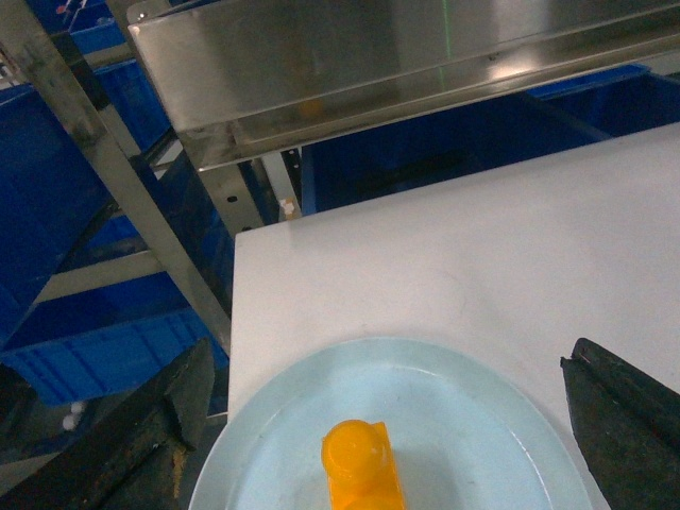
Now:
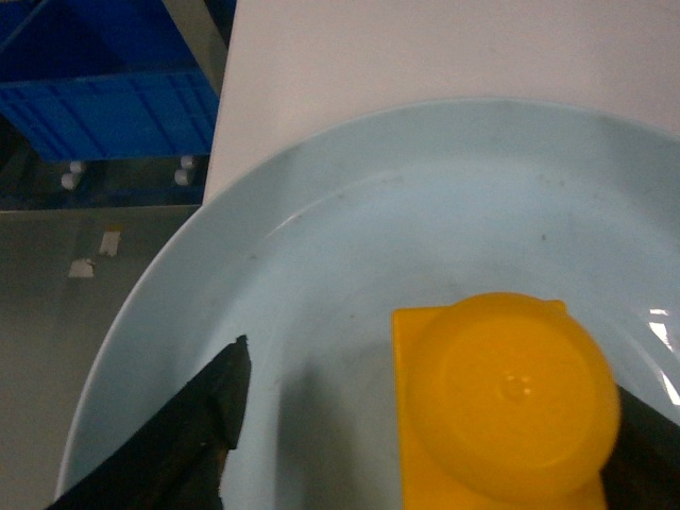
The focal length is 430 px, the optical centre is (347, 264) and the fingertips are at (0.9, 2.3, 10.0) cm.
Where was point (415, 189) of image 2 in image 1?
[335, 384]
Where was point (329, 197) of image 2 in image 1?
[295, 397]
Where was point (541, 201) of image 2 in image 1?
[395, 379]
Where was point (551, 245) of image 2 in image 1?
[403, 401]
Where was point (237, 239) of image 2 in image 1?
[252, 426]
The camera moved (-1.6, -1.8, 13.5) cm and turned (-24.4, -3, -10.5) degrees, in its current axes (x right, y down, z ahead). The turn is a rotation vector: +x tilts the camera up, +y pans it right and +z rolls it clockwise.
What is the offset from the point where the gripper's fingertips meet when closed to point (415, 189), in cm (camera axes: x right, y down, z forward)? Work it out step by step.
Same point in image 1: (335, 384)
Lens distortion: small
Without the rotation = (335, 384) rotated by (24.4, 3, 10.5) degrees = (353, 196)
Shift in x = 353 − 415 = -62 px
Pixels from centre = 353 − 347 = 6 px
Depth = (focal length × move right − pixels from centre × move ahead) / shift = (430 × (-1.6) − 6 × 13.5) / (-62) = (-688 − 81) / (-62) = -769 / (-62) = 12.4 cm
Right of the camera = (x − centre x) × depth / focal length = (415 − 347) × 12.4 / 430 = 2.0 cm
Down from the camera = (y − centre y) × depth / focal length = (189 − 264) × 12.4 / 430 = -2.2 cm
Offset = (right, down, depth) − fingertips = (2.0, -2.2, 12.4) − (0.9, 2.3, 10.0) = (1.1, -4.5, 2.4) cm
Between the fingers? no
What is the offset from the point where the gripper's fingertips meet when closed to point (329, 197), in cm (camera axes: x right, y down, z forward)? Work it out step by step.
Same point in image 1: (295, 397)
Lens distortion: small, but the shift is too small to rely on once the turn is undone
Depth by eye ≈ 12.6 cm
Right of the camera = (x − centre x) × depth / focal length = (329 − 347) × 12.6 / 430 = -0.5 cm
Down from the camera = (y − centre y) × depth / focal length = (197 − 264) × 12.6 / 430 = -2.0 cm
Offset = (right, down, depth) − fingertips = (-0.5, -2.0, 12.6) − (0.9, 2.3, 10.0) = (-1.4, -4.3, 2.6) cm
Between the fingers? no
